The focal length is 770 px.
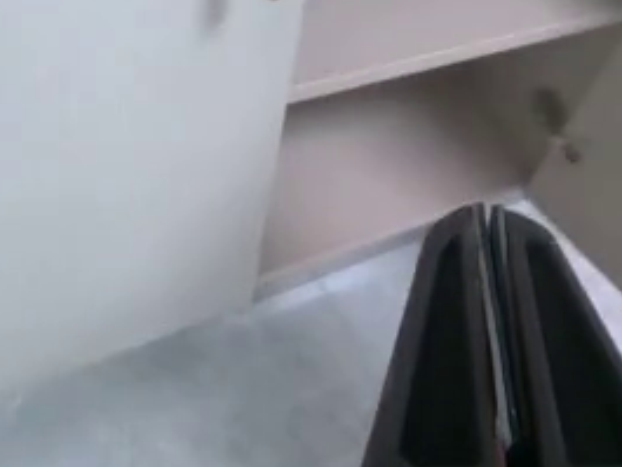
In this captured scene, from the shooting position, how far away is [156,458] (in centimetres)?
80.3

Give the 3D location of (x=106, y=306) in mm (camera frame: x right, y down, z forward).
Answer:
(-167, 62, 669)

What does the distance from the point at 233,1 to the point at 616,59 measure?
1.463ft

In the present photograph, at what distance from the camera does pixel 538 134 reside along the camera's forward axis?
86.2 centimetres

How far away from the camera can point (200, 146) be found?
0.542m

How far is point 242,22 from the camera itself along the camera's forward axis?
458 millimetres

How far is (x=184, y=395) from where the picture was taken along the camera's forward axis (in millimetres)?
840

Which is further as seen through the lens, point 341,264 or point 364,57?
point 341,264

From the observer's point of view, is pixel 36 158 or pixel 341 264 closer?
pixel 36 158

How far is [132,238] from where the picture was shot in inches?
23.56

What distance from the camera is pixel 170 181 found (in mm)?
560

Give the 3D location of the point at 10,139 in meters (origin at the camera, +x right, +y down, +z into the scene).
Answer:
(-0.162, -0.051, 0.451)

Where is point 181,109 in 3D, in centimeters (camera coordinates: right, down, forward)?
(-7.8, -7.7, 49.9)

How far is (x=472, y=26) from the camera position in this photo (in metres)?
0.637

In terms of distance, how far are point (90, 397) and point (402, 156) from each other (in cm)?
43.1

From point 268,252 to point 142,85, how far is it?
14.40 inches

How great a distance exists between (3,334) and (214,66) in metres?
0.295

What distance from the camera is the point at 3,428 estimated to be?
2.611ft

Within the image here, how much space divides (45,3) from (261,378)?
553 millimetres

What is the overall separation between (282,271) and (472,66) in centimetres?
36.6
